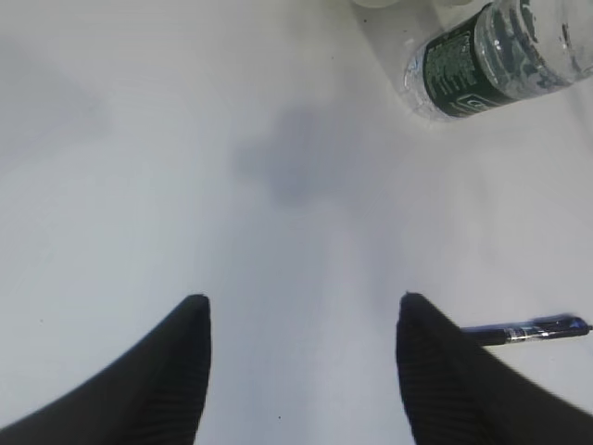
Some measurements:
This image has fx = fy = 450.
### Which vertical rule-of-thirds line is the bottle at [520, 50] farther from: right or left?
left

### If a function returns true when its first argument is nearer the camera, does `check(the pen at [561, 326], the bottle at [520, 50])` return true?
no

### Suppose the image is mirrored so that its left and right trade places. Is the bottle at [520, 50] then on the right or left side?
left

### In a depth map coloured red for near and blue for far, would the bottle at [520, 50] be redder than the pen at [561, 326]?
yes

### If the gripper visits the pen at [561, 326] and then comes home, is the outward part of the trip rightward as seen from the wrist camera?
yes

